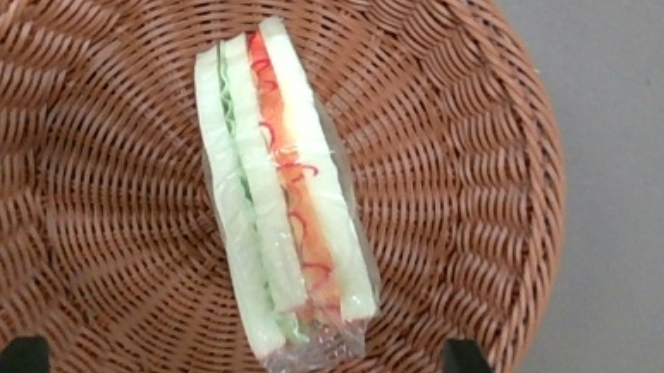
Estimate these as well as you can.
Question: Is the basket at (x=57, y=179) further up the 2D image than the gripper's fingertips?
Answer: yes

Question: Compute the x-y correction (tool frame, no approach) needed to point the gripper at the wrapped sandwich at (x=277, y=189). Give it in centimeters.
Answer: right by 0.4; up by 1.7

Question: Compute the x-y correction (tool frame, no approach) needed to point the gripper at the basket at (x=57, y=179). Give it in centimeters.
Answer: left by 11.1; up by 0.0

